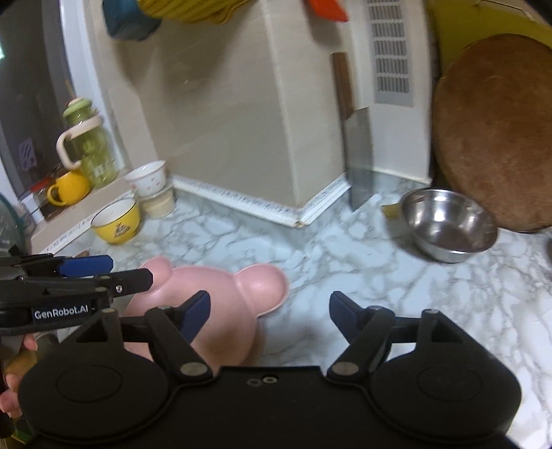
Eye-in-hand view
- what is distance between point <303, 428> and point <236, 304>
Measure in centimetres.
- 27.5 cm
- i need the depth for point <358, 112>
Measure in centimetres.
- 41.4 cm
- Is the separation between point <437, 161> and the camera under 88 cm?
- Yes
